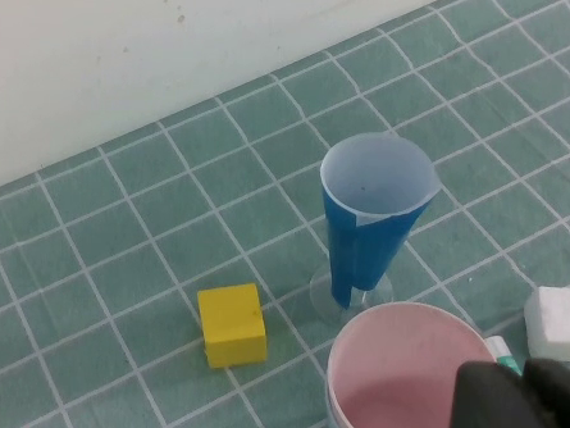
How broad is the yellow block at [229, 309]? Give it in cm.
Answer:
I'd say 3.6 centimetres.
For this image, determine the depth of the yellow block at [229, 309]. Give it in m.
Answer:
The camera is 0.460 metres from the yellow block at [229, 309].
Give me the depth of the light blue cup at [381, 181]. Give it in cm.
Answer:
The depth is 42.5 centimetres.
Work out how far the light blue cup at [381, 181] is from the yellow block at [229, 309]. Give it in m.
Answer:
Estimated: 0.116 metres.
